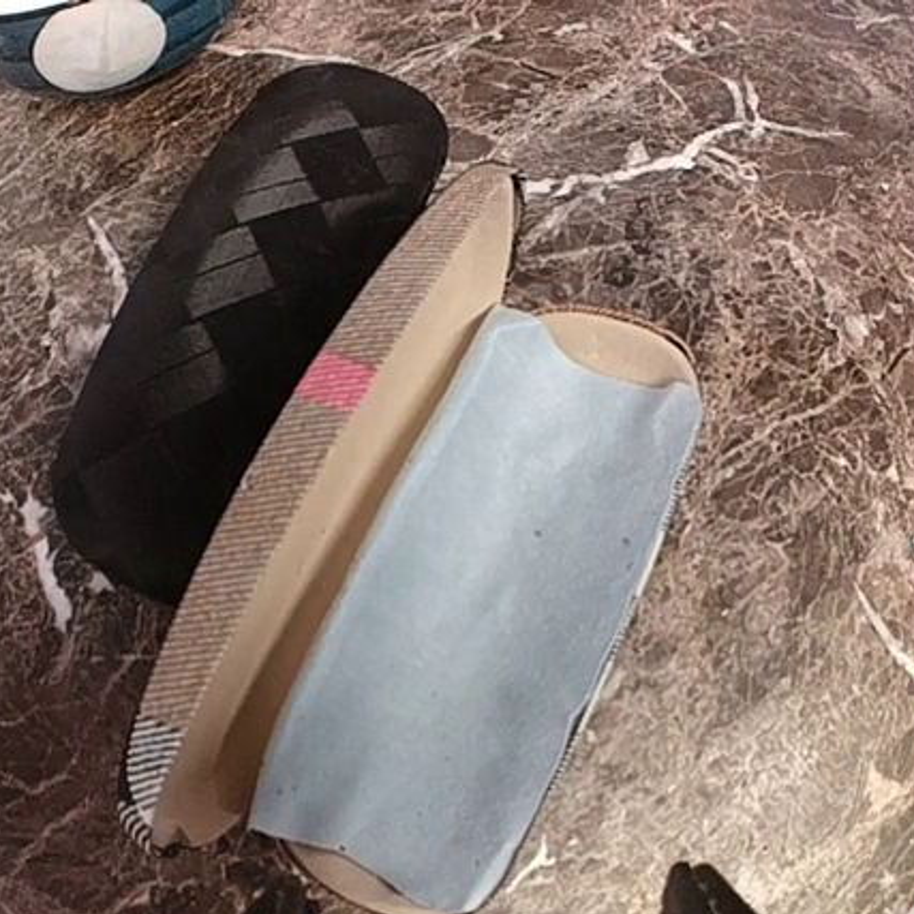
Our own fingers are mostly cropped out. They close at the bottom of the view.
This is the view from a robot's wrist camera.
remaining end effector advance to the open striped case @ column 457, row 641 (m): 0.083
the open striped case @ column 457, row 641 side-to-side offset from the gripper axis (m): left: 0.008
